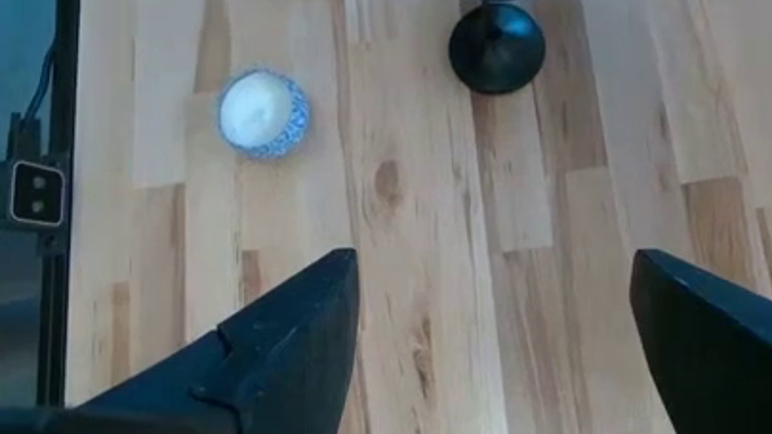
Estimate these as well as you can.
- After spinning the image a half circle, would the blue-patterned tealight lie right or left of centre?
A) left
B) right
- B
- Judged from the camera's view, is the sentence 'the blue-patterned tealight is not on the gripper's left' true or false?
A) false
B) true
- A
